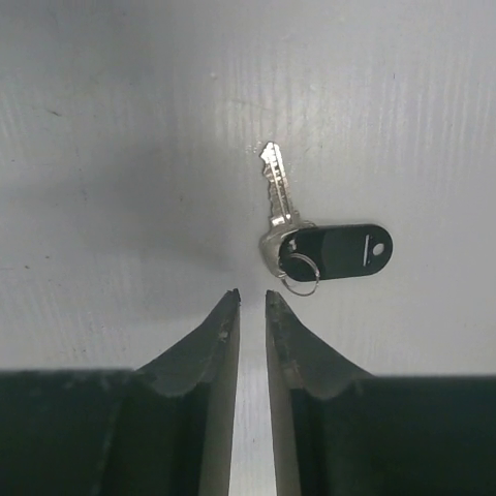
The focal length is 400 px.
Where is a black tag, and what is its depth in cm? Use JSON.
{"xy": [342, 250], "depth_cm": 16.3}
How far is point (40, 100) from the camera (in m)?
0.131
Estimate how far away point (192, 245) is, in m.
0.157
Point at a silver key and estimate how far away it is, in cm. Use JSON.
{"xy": [285, 217], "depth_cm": 16.0}
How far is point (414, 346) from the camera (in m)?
0.195
